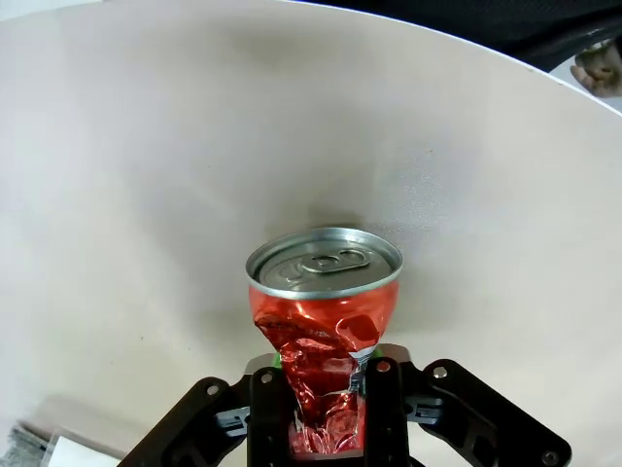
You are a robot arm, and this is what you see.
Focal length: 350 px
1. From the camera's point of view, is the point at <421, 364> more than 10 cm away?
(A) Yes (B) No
A
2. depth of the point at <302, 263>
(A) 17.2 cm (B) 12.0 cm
B
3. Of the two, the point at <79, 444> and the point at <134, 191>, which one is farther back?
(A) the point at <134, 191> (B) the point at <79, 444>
B
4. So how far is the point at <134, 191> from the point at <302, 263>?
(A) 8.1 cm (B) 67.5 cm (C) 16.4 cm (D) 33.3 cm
A
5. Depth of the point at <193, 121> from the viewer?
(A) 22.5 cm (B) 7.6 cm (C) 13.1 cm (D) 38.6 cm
C
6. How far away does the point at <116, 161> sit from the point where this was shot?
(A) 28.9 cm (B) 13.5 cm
B
